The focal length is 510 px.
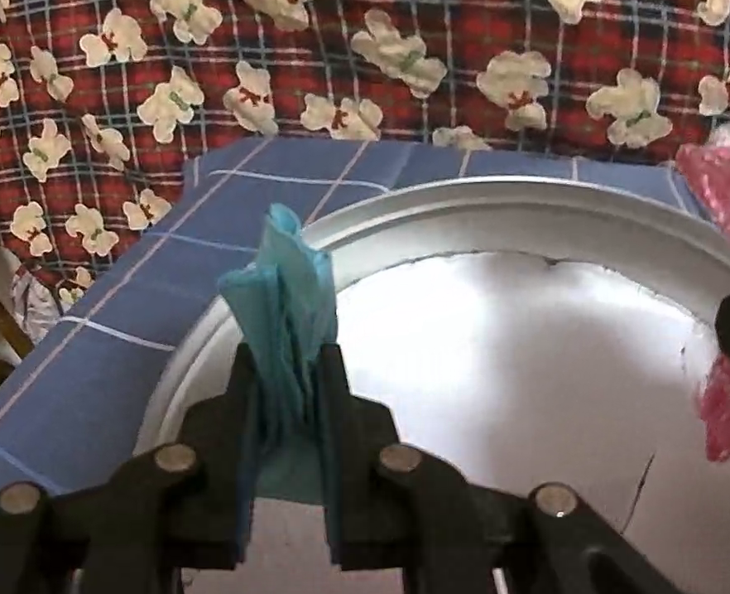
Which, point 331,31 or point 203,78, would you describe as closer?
point 331,31

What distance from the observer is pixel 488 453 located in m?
0.194

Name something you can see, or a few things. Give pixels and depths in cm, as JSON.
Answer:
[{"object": "folded teal cloth", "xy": [286, 297], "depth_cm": 10.8}, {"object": "metal basin", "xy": [386, 214], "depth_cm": 23.8}]

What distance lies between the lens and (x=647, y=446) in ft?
0.605

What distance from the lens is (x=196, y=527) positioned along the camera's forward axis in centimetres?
7.1

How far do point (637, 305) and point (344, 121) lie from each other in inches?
11.80

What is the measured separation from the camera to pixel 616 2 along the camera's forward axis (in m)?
0.283

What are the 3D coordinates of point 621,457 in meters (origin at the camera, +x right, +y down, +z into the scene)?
(0.107, 0.068, 0.182)

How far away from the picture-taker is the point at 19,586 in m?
0.048

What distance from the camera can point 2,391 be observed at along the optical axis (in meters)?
0.214

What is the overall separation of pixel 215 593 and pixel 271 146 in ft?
1.218

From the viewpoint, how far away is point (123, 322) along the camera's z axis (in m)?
0.259

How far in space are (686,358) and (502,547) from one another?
0.200m

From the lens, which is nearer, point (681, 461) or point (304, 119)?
point (681, 461)

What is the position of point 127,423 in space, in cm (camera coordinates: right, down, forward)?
(-10.6, 6.1, 20.9)

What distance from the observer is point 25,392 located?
0.708 feet

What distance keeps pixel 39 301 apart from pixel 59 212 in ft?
0.726

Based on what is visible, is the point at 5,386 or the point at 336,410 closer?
the point at 336,410
